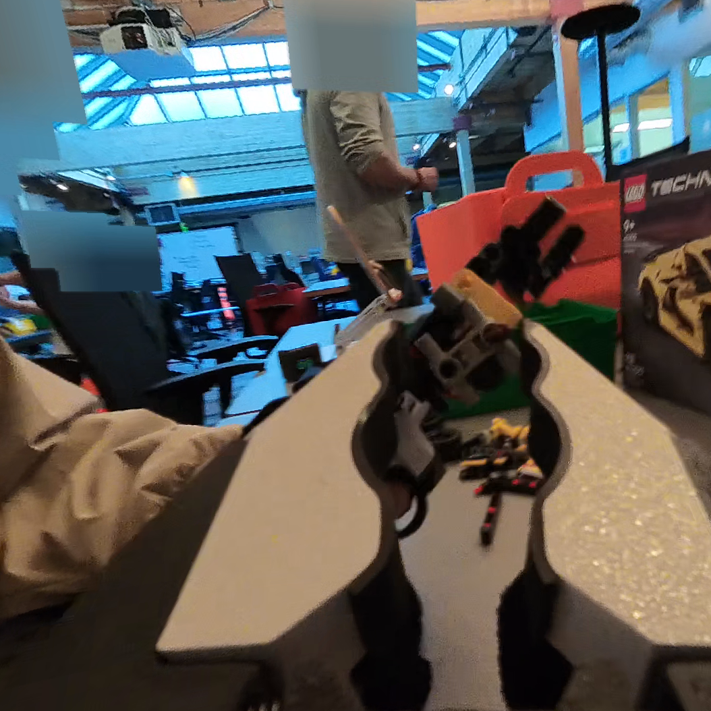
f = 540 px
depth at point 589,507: 74 mm
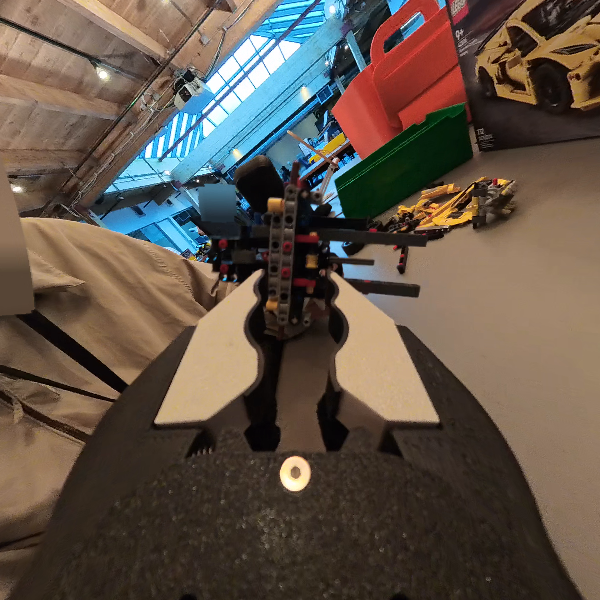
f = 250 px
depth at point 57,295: 317 mm
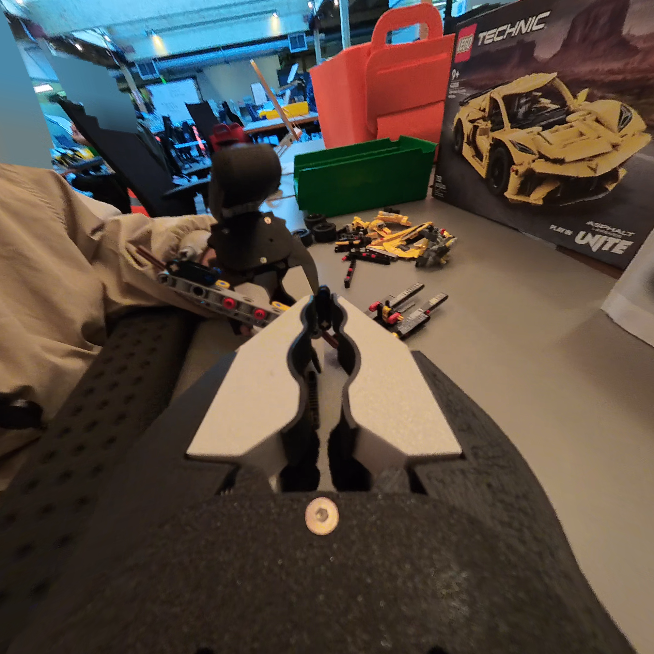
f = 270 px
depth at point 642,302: 240 mm
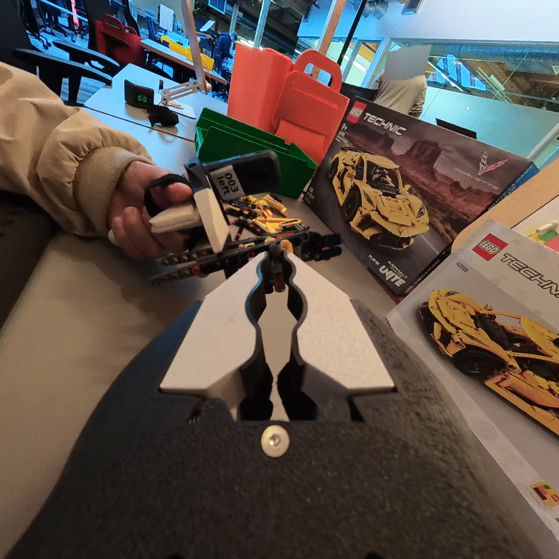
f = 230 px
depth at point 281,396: 222 mm
